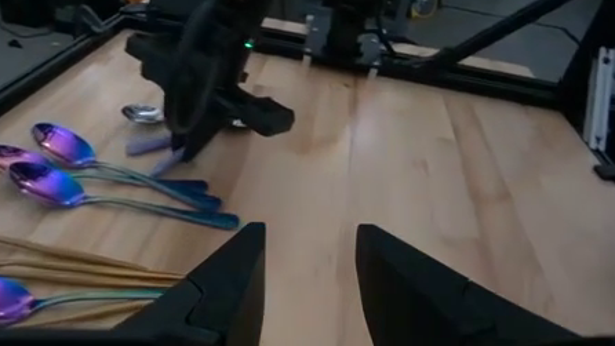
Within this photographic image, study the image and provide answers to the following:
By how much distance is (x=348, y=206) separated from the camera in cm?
45.2

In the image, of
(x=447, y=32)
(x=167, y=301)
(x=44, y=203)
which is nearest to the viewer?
(x=167, y=301)

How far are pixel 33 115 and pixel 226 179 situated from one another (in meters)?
0.24

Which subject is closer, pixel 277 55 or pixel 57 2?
pixel 277 55

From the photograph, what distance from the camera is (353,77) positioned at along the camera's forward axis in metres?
0.71

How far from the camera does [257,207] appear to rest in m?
0.43

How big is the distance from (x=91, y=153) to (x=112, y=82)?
176 mm

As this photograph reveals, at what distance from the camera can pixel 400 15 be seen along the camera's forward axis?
3.16 meters

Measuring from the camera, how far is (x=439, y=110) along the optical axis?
2.181ft

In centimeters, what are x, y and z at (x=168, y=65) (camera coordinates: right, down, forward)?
(-11.2, -8.6, 35.2)

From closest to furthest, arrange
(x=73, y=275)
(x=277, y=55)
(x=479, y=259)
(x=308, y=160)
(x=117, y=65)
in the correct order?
(x=73, y=275)
(x=479, y=259)
(x=308, y=160)
(x=117, y=65)
(x=277, y=55)

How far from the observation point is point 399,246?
0.09 metres

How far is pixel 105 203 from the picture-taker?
0.39 m

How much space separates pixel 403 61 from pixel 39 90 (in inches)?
21.08

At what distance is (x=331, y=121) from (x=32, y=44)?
103.44 inches

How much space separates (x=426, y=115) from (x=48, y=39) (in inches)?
106.84

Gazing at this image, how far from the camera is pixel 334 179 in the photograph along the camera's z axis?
0.48 meters

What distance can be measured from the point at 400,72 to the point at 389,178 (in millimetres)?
292

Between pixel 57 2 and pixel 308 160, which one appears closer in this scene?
pixel 308 160

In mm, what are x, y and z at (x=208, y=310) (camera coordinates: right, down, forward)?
(-14, 20, 63)

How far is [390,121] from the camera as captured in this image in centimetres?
61.1

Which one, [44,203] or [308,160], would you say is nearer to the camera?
[44,203]

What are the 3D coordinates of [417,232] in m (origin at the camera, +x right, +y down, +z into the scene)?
(0.105, 0.057, 0.438)
